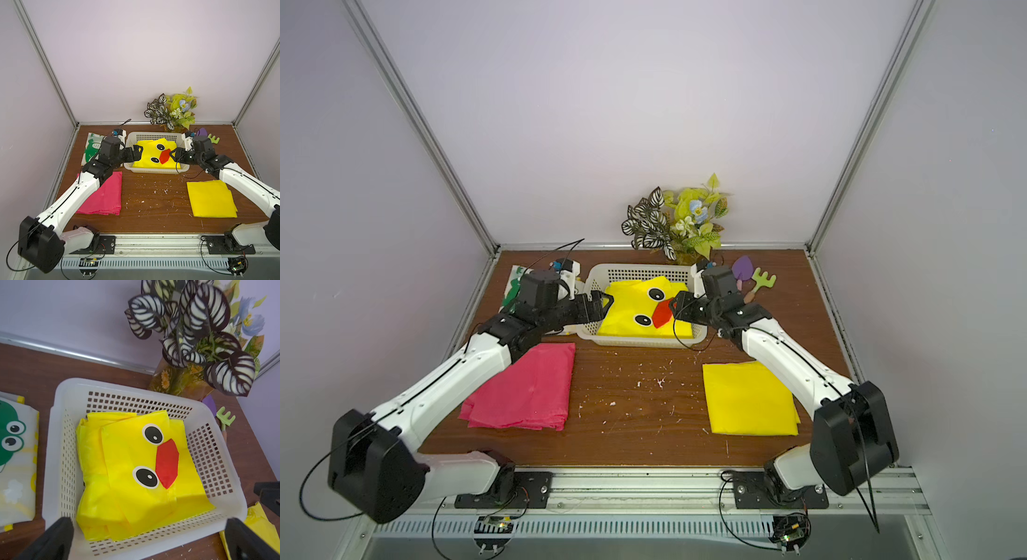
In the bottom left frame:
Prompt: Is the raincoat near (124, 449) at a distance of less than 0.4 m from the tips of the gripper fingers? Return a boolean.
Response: True

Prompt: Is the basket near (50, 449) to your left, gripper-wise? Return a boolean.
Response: True

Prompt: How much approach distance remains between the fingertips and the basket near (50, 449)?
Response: 0.113 m

